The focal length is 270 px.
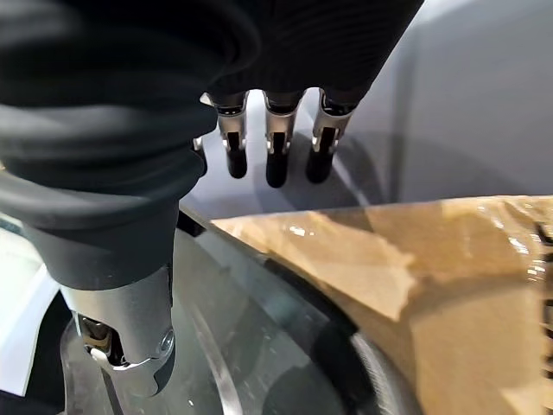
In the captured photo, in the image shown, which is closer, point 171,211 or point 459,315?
point 171,211

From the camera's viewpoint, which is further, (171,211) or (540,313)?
(540,313)

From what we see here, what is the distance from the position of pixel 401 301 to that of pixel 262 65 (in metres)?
0.098

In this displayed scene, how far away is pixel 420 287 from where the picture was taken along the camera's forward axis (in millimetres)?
106

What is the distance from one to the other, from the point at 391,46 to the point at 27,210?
9.2cm

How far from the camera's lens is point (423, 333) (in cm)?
10.2

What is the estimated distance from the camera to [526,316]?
0.091m

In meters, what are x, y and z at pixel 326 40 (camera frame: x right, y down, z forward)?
(0.015, -0.044, 0.066)

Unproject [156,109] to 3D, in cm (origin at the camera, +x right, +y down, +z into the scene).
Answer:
(-1.9, -1.9, 4.8)

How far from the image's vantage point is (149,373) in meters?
0.089

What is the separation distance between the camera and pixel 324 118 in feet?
0.394

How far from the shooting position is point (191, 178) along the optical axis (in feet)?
0.202

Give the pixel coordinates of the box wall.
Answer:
(466, 105)

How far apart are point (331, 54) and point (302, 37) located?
1.1 centimetres

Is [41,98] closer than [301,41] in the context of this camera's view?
Yes

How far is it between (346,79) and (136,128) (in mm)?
67

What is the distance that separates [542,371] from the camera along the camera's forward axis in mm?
86

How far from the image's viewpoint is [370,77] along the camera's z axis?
0.086m
